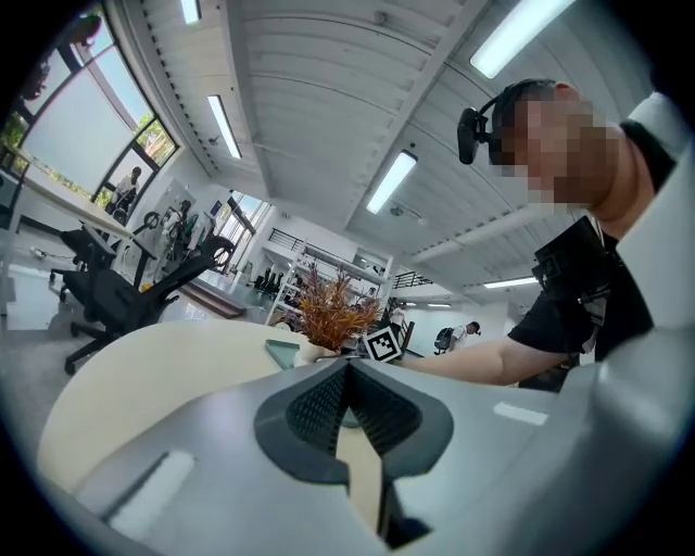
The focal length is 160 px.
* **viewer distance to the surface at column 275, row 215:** 506 cm
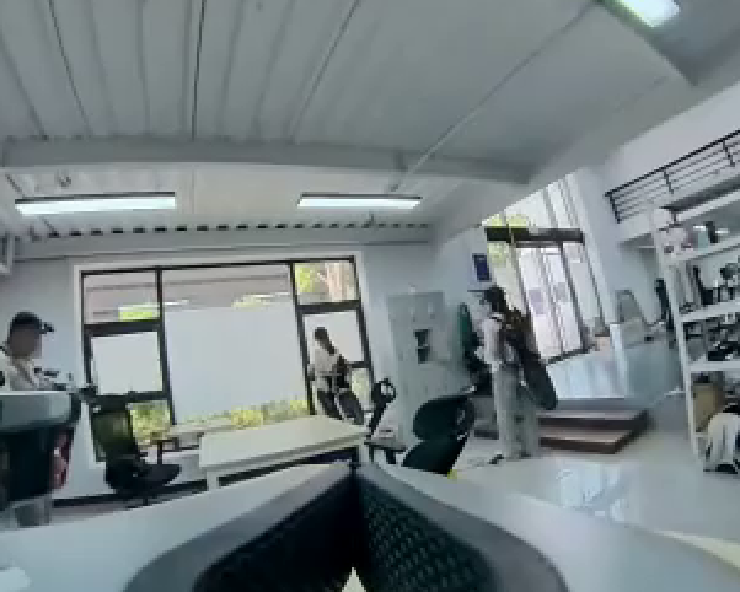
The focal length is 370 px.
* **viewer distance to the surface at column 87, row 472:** 319 cm
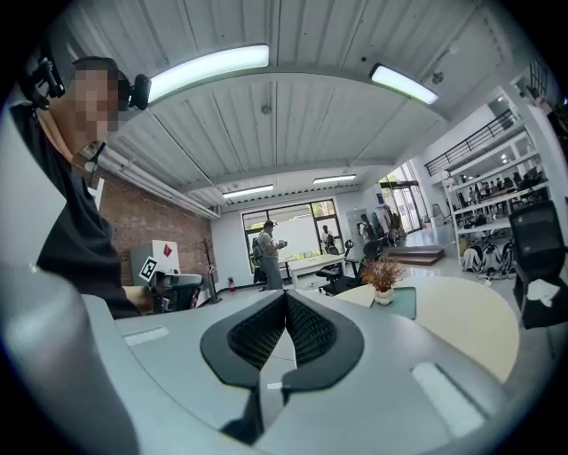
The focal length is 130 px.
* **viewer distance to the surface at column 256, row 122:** 160 cm
